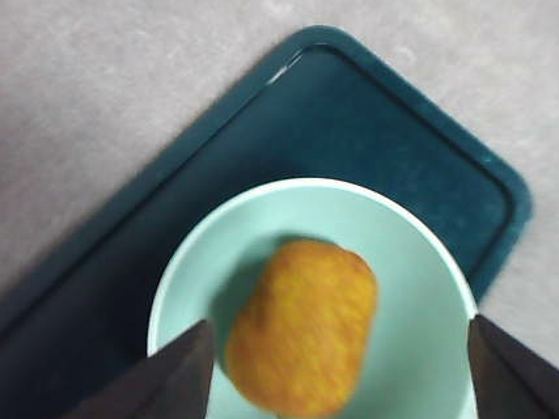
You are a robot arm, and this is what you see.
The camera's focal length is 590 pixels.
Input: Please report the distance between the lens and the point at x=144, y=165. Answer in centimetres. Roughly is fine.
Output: approx. 29 cm
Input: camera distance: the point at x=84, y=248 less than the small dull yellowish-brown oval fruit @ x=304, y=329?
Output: no
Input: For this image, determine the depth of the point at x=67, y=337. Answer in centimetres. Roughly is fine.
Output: approx. 26 cm
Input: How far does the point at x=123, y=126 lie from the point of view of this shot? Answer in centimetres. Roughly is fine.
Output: approx. 30 cm
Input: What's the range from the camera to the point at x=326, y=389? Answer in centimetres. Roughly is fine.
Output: approx. 22 cm
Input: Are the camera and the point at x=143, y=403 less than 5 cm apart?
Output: no
